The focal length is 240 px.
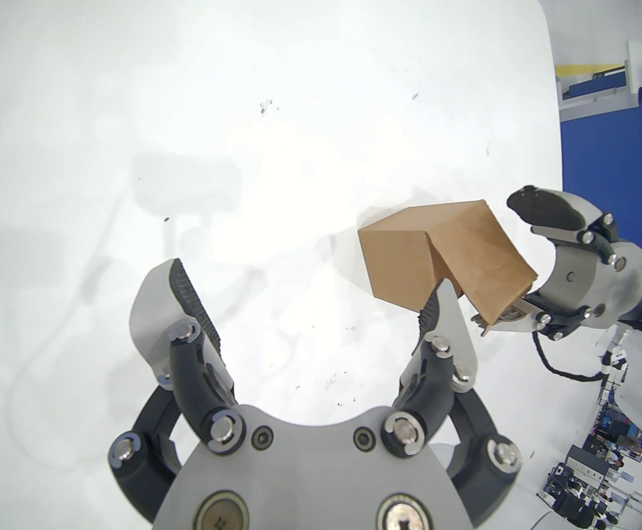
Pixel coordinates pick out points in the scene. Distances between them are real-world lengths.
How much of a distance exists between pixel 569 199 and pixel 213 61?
0.276 m

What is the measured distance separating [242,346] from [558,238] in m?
0.274

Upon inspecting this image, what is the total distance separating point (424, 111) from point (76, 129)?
12.36 inches

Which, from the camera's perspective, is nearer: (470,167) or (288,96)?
(288,96)

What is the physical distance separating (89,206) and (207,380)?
5.98 inches

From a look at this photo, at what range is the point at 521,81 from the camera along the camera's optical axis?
0.351m

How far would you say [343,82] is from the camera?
21.2cm

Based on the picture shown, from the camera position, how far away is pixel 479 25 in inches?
11.29

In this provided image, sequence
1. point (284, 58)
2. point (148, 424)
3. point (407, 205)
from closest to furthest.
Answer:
1. point (148, 424)
2. point (284, 58)
3. point (407, 205)

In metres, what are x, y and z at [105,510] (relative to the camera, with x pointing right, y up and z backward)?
(-0.170, -0.196, -0.171)

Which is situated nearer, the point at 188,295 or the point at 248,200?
the point at 188,295

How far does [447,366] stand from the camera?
7.5 cm

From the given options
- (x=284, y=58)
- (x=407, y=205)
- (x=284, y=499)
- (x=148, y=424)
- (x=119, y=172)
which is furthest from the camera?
(x=407, y=205)

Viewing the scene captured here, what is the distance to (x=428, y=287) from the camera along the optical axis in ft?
0.638

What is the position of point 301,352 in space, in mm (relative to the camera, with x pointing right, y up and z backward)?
(-10, -79, -235)

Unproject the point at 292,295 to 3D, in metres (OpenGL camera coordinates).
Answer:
(-0.018, -0.022, -0.222)

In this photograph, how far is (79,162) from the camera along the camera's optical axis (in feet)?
0.452

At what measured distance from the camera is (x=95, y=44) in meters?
0.130

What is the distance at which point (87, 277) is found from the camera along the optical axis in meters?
0.149

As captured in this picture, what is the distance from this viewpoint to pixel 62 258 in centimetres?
14.1

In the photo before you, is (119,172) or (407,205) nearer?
(119,172)

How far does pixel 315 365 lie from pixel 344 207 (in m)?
0.162

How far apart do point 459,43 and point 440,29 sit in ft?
0.125
